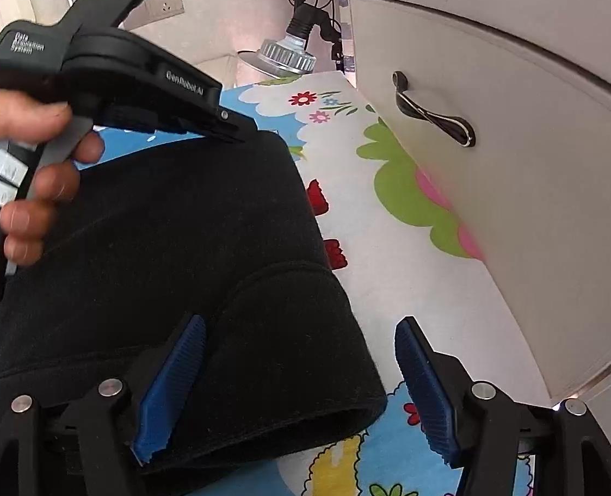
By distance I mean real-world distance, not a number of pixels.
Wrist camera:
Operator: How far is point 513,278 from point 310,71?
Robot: 54.4 centimetres
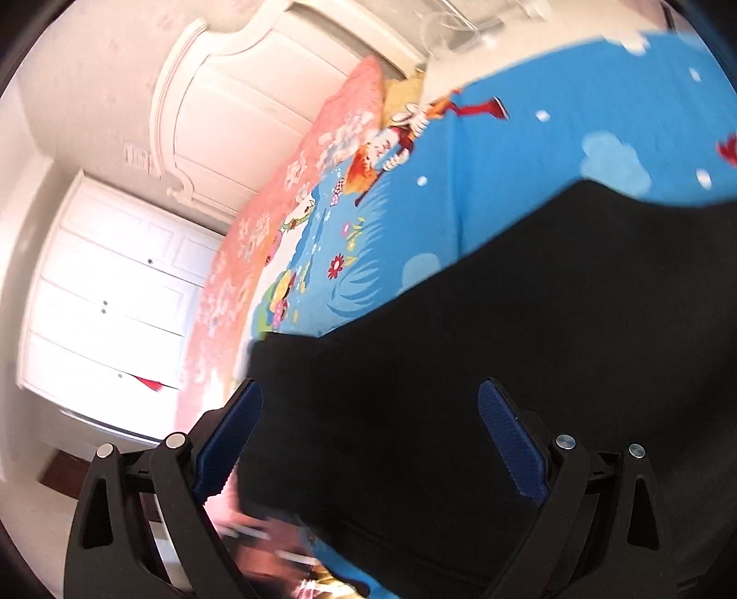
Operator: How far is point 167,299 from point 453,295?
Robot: 216.4 centimetres
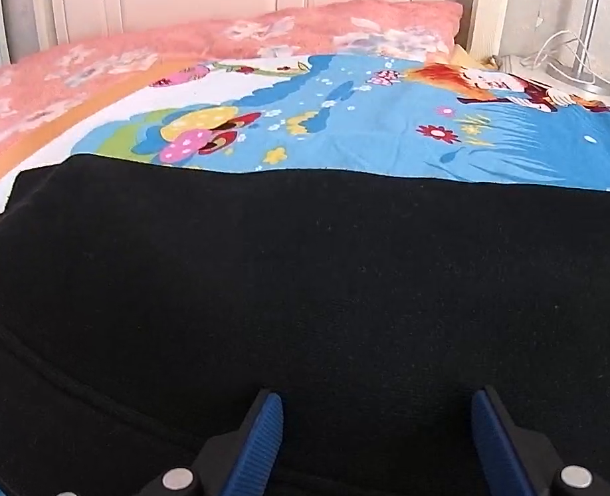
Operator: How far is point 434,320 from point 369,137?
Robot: 19.3 centimetres
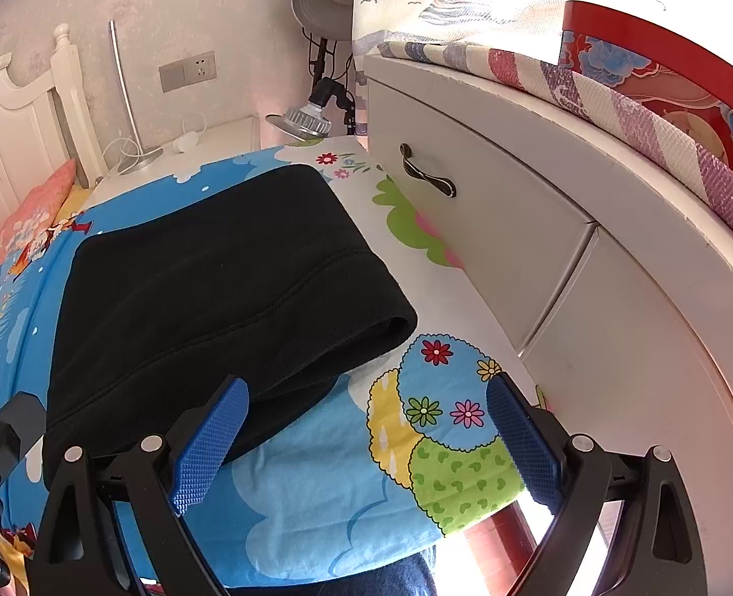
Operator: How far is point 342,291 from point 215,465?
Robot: 11.3 centimetres
